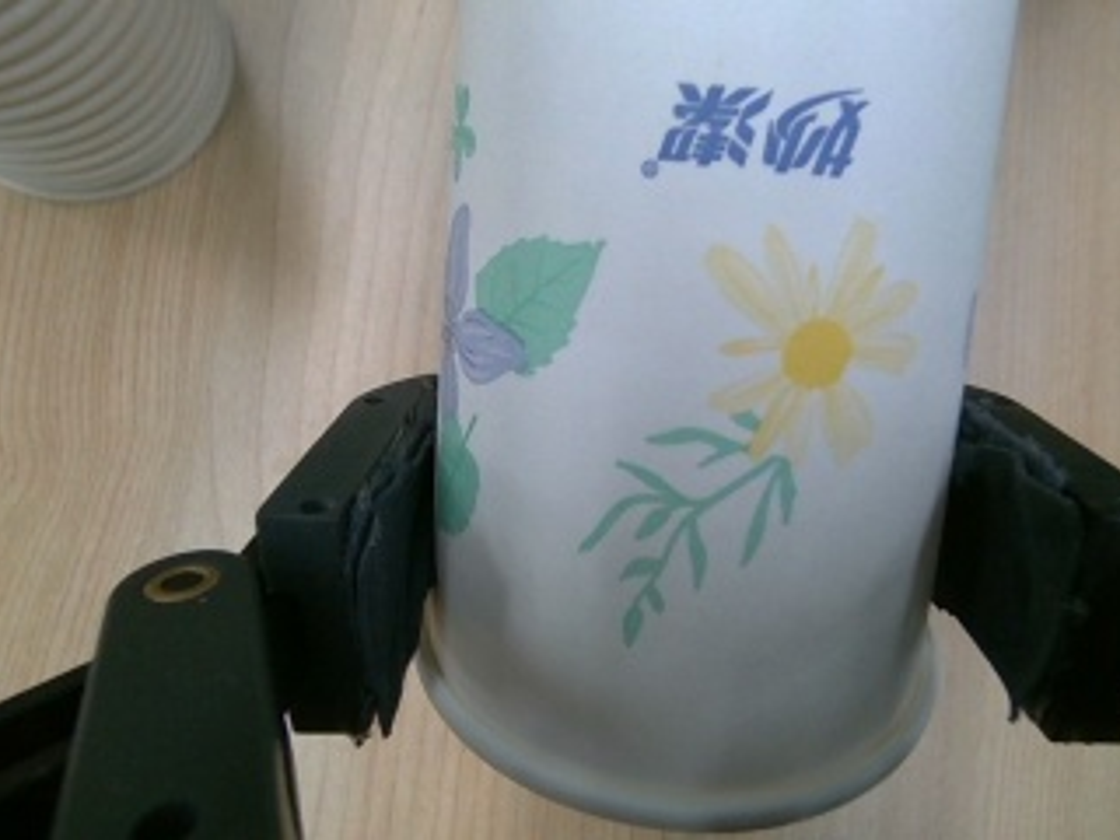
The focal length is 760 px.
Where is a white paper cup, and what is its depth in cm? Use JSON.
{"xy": [726, 152], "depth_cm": 6.4}
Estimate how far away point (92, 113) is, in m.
0.157
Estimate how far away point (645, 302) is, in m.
0.068
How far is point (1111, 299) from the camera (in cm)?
21.2
